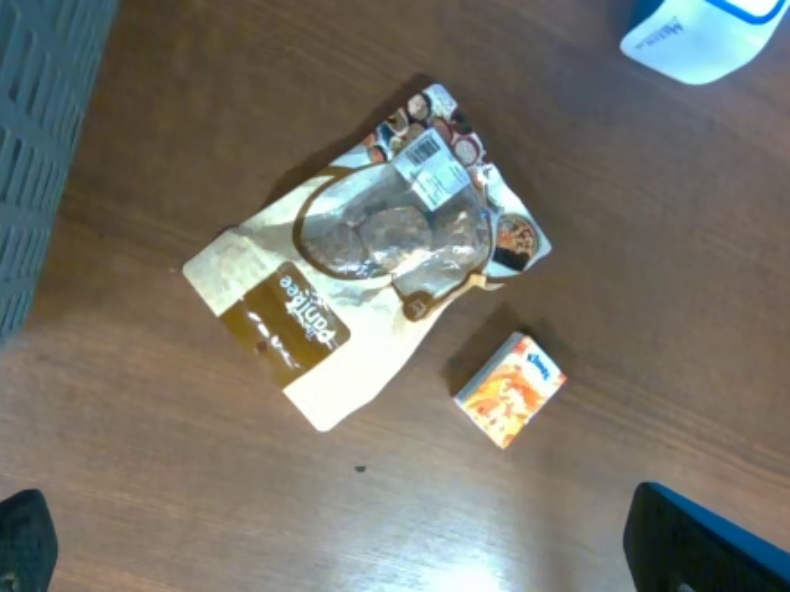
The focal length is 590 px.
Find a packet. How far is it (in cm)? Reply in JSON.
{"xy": [329, 282], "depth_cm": 40.8}
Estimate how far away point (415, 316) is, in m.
0.42
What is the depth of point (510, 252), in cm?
43.2
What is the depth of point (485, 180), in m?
0.43
